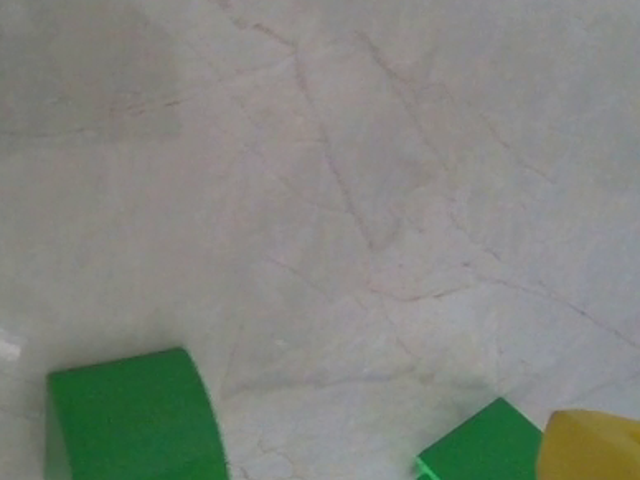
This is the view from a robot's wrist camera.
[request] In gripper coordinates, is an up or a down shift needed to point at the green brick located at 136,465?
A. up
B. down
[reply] B. down
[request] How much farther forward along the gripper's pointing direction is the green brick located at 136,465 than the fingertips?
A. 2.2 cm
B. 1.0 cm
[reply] A. 2.2 cm
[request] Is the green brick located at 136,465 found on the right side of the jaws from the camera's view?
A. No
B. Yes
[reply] A. No
